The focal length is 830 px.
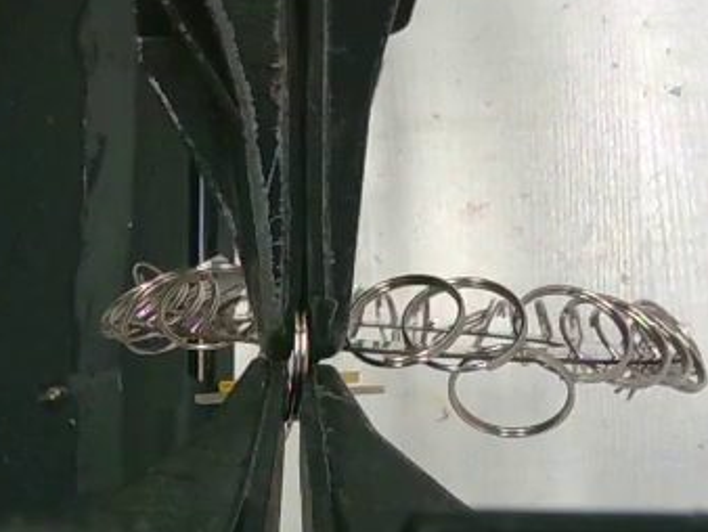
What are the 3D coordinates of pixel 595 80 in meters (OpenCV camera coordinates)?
(0.118, -0.090, 0.410)

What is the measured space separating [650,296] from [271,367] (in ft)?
0.973

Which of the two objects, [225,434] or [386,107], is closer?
[225,434]

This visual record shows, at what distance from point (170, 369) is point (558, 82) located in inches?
9.66

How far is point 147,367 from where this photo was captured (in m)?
0.433

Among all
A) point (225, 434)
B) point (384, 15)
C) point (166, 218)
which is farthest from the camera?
point (166, 218)

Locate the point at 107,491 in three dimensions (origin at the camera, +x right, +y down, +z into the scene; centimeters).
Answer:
(-13.0, 11.9, 42.5)

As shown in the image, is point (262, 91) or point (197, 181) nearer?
point (262, 91)

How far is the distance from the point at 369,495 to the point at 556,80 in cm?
36.1

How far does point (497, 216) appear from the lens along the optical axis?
1.342 feet

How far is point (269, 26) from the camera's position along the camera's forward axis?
122 millimetres

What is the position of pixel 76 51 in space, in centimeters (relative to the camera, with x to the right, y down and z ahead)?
(-16.0, -12.4, 46.9)

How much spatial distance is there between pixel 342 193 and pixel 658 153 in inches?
12.11

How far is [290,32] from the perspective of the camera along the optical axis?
12.5 cm

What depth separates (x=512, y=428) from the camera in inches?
15.29

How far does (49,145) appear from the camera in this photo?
0.464 m

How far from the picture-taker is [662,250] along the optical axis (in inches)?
15.43

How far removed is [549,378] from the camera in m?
0.393

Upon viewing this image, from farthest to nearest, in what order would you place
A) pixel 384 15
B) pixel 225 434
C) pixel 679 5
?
pixel 679 5 > pixel 384 15 > pixel 225 434

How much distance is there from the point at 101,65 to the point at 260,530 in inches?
16.66

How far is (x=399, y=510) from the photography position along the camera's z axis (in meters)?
0.082

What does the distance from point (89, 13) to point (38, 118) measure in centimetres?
6.7

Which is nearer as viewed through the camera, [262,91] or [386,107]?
[262,91]
